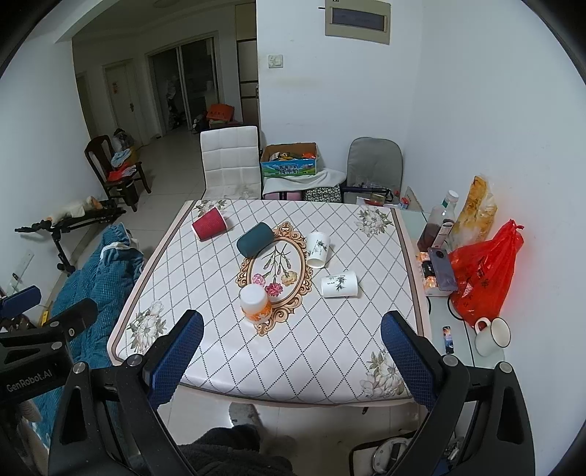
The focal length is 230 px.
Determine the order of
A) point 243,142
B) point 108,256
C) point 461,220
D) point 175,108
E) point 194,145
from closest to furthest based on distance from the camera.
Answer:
point 461,220 < point 108,256 < point 243,142 < point 194,145 < point 175,108

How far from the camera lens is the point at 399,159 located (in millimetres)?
1308

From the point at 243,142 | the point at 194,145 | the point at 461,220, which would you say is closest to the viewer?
the point at 461,220

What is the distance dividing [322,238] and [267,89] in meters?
1.047

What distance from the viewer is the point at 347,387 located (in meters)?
0.475

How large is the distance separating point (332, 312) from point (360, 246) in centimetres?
27.6

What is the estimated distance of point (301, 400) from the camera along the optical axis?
461 mm

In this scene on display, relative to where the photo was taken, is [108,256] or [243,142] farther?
[243,142]

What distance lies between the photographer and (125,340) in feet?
1.744

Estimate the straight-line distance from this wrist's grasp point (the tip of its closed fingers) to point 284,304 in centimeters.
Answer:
51.8

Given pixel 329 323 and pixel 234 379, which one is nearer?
pixel 234 379

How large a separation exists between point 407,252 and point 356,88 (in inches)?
39.87

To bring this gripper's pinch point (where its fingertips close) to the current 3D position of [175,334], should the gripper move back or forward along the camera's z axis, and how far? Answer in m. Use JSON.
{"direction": "back", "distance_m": 0.044}

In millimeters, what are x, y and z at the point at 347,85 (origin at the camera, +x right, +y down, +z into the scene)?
(334, -965, 1042)

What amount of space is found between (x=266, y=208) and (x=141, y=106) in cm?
462.4

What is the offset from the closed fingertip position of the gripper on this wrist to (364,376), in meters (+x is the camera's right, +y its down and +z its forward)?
(0.190, 0.293, 0.362)

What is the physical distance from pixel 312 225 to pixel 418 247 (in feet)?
1.337

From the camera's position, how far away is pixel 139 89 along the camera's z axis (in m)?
2.856

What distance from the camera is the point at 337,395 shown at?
0.463 m

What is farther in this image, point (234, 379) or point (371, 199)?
point (371, 199)

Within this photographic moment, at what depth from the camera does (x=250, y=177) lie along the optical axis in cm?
146.0

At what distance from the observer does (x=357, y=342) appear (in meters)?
0.553

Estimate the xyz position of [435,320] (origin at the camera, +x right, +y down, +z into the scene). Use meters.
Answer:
(0.454, 0.227, 0.575)

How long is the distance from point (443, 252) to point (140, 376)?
0.818 metres

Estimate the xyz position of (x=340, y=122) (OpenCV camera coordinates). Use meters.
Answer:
(0.314, -0.801, 1.242)

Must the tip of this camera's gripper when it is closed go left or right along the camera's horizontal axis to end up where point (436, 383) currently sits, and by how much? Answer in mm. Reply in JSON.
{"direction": "right", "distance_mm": 53}

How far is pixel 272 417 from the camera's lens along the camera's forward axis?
37.14 inches
